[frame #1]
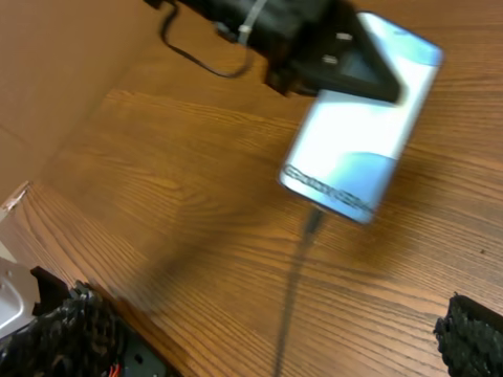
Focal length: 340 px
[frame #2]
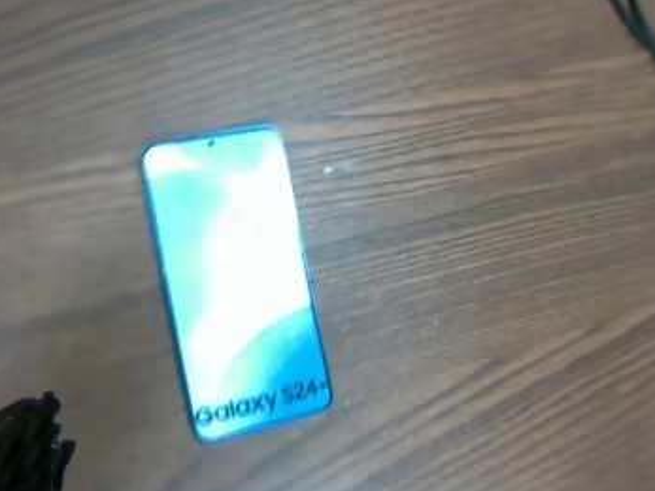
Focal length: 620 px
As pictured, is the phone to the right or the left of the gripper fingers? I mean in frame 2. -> left
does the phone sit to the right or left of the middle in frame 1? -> right
